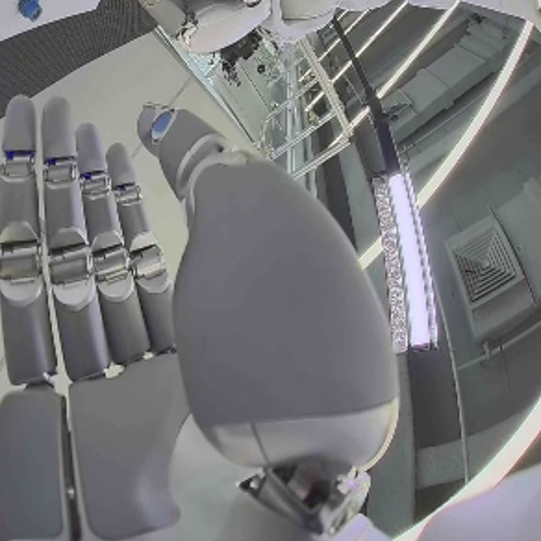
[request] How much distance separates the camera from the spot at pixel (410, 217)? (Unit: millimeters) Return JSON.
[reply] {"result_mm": 574}
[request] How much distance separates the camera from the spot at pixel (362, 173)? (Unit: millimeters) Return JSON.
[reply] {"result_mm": 2332}
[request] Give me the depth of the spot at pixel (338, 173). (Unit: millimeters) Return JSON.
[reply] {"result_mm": 2407}
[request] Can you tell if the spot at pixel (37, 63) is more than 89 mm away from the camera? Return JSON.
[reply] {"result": true}
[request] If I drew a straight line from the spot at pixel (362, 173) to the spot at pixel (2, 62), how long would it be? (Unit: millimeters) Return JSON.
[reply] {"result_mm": 2577}
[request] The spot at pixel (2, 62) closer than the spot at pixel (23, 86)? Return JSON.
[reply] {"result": true}
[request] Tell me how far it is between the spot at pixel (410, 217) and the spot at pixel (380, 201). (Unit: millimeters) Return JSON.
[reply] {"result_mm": 82}
